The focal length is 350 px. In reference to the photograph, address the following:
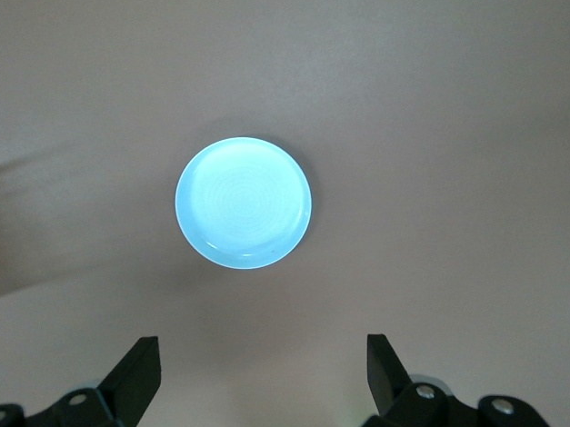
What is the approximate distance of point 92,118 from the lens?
458 millimetres

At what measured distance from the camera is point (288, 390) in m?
0.58

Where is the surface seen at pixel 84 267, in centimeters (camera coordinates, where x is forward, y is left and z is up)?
(50.9, 29.2, -7.9)

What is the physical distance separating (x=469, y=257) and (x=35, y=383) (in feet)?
2.32

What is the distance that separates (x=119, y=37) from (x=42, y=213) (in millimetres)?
260

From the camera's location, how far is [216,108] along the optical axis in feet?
1.52

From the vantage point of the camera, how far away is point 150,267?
1.686ft

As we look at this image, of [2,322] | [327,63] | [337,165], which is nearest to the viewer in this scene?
[327,63]

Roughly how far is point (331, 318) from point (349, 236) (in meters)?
0.14

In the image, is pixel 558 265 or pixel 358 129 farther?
pixel 558 265

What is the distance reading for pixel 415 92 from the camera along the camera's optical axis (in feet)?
1.53

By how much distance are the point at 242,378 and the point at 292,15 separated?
539mm

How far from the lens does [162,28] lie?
435mm

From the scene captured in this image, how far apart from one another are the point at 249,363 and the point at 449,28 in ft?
1.85

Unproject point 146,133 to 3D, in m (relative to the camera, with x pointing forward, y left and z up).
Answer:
(0.466, 0.183, 0.107)

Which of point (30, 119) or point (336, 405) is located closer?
point (30, 119)

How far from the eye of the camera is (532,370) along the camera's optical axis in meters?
0.59

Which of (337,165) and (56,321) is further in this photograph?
(56,321)

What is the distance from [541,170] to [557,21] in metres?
0.20

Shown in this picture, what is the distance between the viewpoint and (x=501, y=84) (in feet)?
1.54

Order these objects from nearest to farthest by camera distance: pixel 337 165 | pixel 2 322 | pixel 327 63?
1. pixel 327 63
2. pixel 337 165
3. pixel 2 322

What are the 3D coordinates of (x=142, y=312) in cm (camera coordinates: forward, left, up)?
(53.2, 21.6, -15.1)

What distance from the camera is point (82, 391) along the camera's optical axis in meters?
0.11
